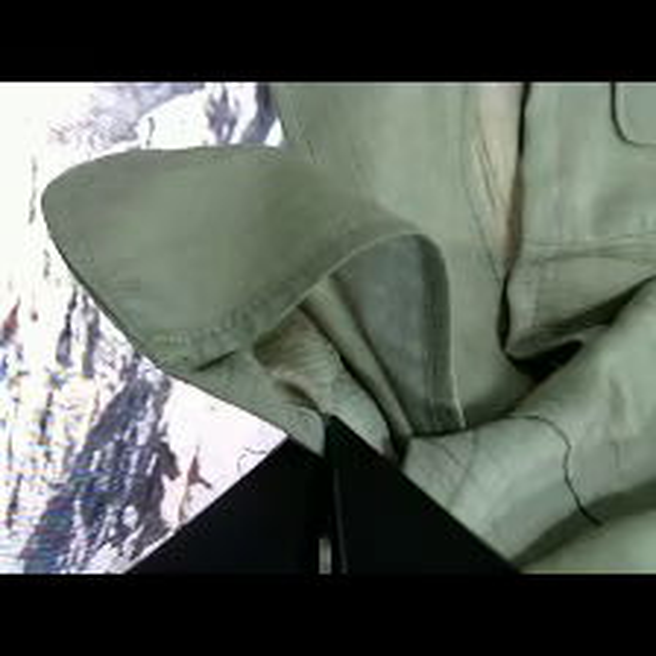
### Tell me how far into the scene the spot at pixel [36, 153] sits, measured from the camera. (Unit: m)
0.203 m

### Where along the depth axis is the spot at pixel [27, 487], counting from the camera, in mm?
221 mm

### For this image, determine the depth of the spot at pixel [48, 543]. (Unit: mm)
227 mm

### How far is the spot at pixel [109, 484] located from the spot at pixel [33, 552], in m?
0.031 m

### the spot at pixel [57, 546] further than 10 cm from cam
yes

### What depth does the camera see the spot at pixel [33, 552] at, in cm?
22.4 cm

